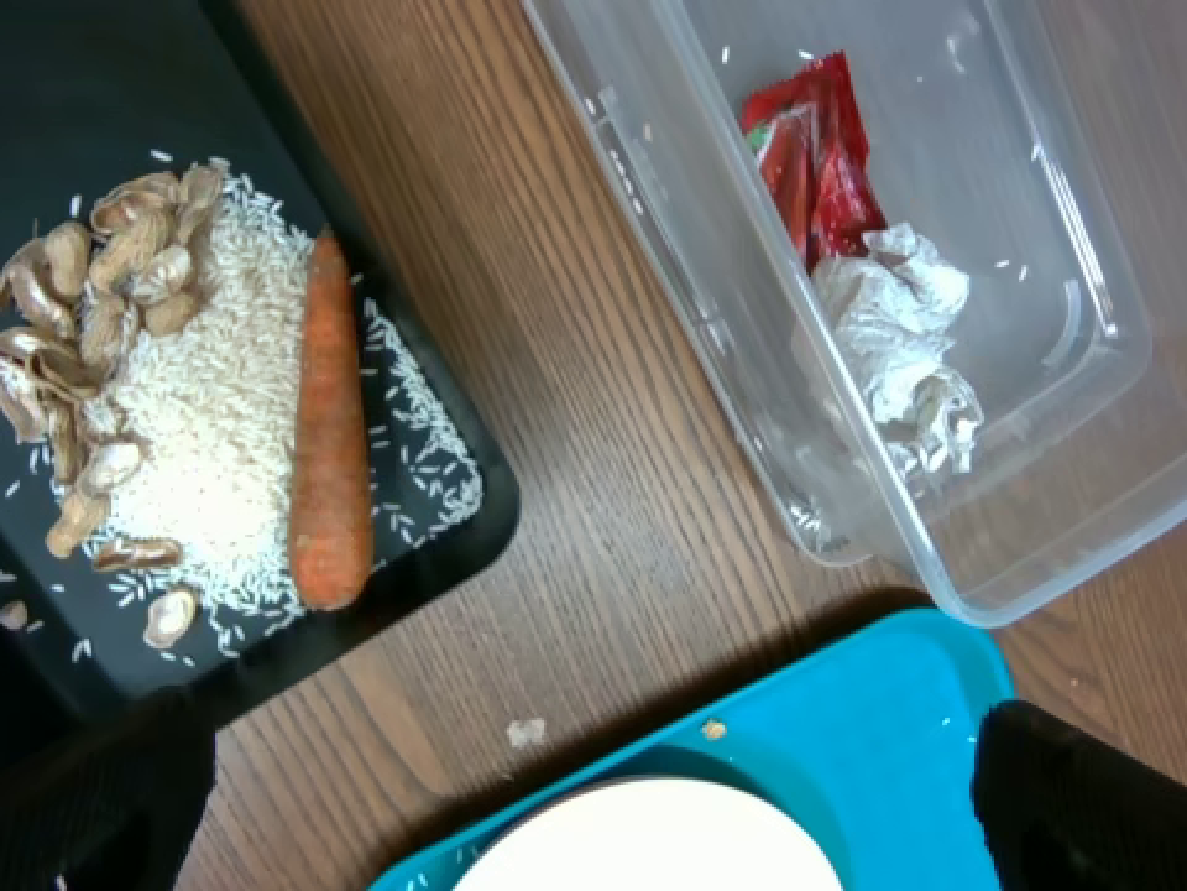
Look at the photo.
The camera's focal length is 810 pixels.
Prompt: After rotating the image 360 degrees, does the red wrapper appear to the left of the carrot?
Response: no

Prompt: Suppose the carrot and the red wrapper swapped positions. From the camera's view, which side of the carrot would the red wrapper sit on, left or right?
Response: left

